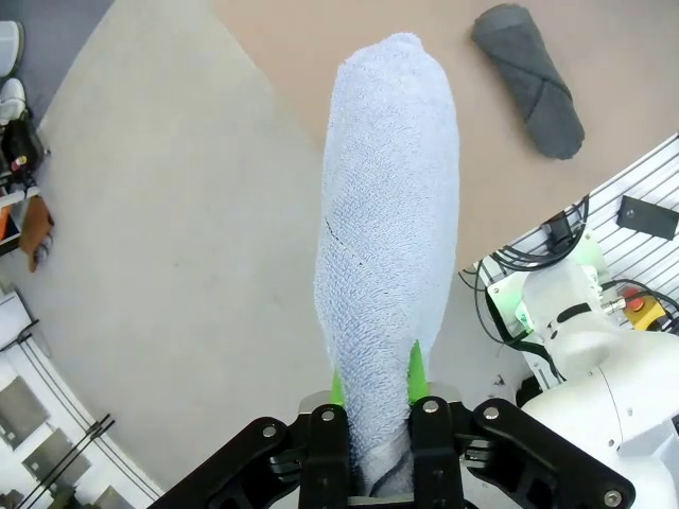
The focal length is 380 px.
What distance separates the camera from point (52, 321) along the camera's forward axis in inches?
95.31

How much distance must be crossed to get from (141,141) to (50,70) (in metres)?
0.947

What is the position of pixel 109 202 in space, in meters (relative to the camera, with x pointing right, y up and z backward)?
(-1.210, 0.299, -1.792)

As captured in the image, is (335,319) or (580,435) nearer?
(335,319)

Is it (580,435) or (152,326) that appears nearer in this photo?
(580,435)

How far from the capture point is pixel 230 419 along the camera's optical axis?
2154 mm

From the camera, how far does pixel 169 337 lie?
6.618 feet

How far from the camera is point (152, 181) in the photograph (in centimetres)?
166.6

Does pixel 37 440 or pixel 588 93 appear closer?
pixel 588 93

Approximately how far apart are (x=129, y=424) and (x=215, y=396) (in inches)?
47.83

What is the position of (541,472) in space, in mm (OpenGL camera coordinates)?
(53, -55, -78)

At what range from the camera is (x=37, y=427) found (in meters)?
2.337

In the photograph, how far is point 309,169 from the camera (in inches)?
57.09

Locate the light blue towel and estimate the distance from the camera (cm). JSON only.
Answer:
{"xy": [387, 234], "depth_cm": 13.8}

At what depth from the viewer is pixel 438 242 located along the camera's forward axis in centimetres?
14.7

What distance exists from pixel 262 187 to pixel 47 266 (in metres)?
1.907

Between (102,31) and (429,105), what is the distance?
2.099 meters

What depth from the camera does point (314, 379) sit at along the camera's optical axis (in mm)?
1838
